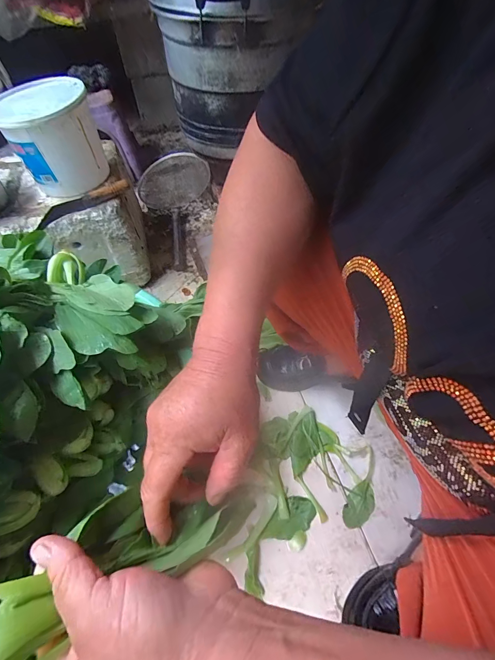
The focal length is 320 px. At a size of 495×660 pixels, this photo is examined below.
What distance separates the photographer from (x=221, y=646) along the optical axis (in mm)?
151

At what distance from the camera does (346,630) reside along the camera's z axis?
0.168 m

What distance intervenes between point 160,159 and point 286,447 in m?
1.036

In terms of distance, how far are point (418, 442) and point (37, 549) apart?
10.54 inches

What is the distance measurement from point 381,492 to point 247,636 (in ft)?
1.679

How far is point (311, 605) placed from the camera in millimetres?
500

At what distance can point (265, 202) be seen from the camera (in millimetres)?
262

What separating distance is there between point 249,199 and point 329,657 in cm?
28.1

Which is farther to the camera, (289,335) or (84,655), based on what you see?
(289,335)

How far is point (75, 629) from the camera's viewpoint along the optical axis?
0.494 feet

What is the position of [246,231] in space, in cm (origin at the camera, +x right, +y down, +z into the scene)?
(-0.1, -8.2, 26.3)

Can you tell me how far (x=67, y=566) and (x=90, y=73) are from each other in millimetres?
1301

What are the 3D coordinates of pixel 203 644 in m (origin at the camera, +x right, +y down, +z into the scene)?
(-0.021, 0.146, 0.151)

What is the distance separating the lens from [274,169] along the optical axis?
0.260m

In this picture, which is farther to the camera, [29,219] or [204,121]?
[204,121]

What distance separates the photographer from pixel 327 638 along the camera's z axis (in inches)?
6.28

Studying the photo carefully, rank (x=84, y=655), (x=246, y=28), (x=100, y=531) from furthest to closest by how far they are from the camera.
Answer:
(x=246, y=28) → (x=100, y=531) → (x=84, y=655)

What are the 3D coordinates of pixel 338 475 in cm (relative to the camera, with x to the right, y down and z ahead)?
(16.4, 26.3, 59.9)

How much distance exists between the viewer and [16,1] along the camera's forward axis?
2.827ft

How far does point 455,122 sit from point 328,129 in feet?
0.267

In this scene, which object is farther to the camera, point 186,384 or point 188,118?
point 188,118

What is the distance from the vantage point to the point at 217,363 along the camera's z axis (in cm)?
24.0

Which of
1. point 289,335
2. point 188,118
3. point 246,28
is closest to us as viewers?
point 289,335
